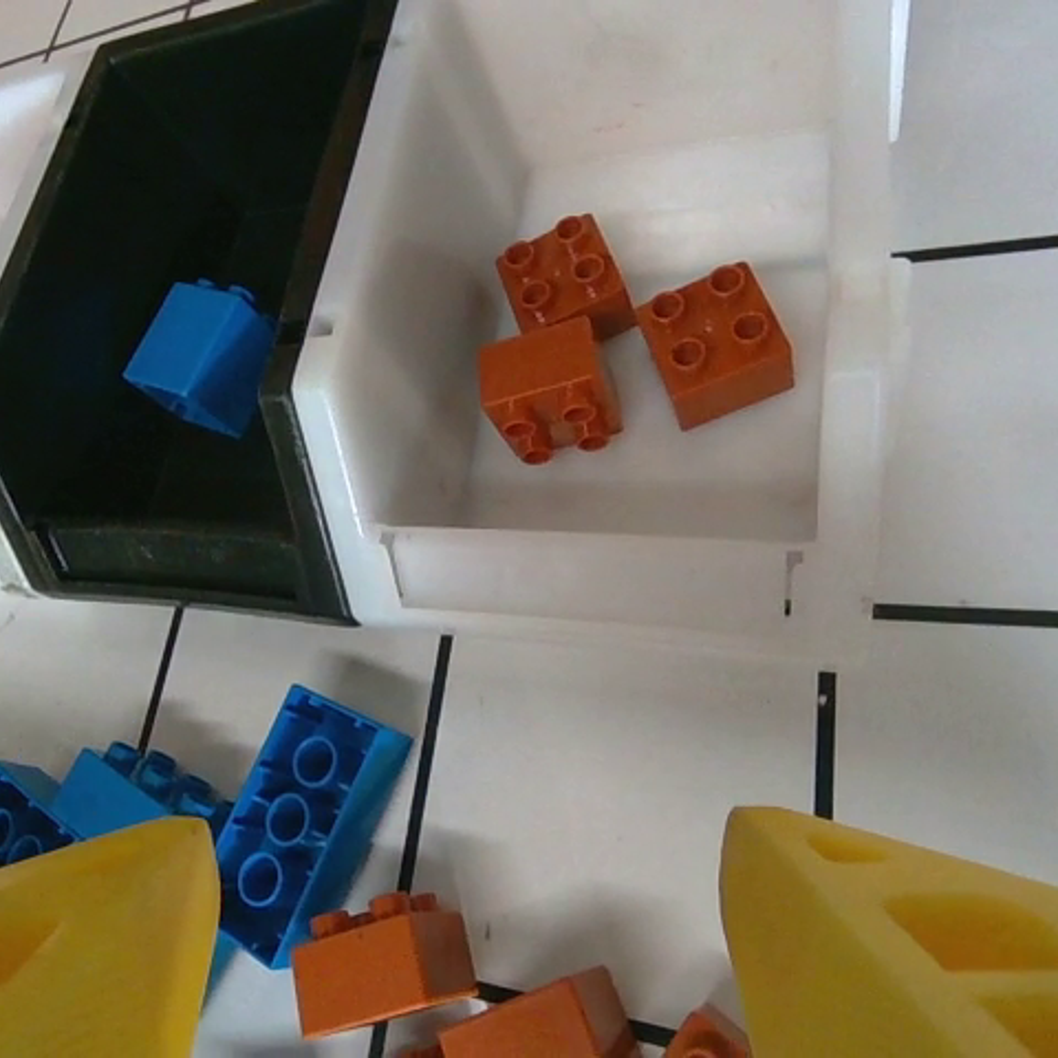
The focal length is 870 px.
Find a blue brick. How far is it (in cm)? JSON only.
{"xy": [309, 805], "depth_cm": 22.1}
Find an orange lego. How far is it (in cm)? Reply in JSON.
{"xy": [721, 351], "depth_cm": 22.2}
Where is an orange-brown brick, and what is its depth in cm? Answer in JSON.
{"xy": [560, 276], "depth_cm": 25.1}
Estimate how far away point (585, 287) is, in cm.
24.2
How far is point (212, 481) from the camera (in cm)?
30.3
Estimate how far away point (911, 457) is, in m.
0.215
